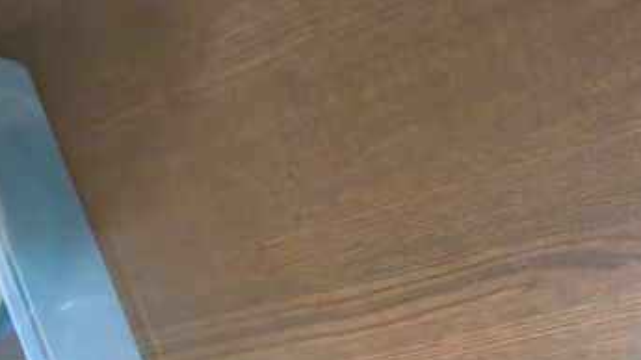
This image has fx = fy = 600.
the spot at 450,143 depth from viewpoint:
346 mm
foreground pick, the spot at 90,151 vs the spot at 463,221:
The spot at 463,221
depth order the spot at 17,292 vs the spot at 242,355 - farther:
The spot at 242,355
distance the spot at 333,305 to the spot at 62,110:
231 mm
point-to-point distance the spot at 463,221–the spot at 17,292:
250 mm
